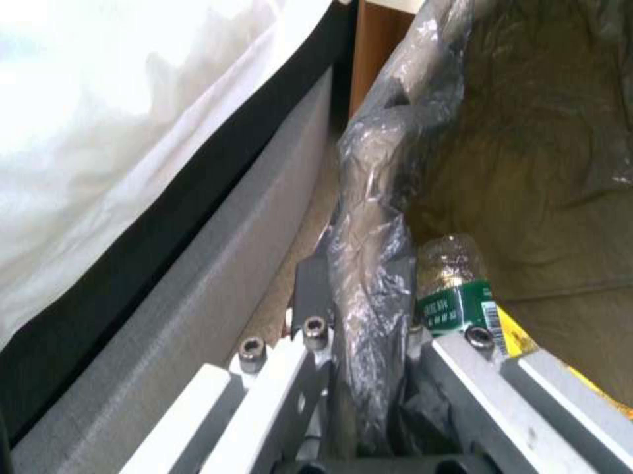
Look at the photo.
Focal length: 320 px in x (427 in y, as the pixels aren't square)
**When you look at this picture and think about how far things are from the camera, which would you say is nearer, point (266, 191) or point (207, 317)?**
point (207, 317)

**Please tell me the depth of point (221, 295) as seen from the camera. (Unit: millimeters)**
474

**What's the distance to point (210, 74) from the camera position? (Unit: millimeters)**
300

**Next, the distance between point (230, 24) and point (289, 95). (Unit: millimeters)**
280

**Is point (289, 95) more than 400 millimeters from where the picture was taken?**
Yes

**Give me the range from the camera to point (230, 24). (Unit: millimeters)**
298

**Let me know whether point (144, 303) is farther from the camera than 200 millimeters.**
Yes

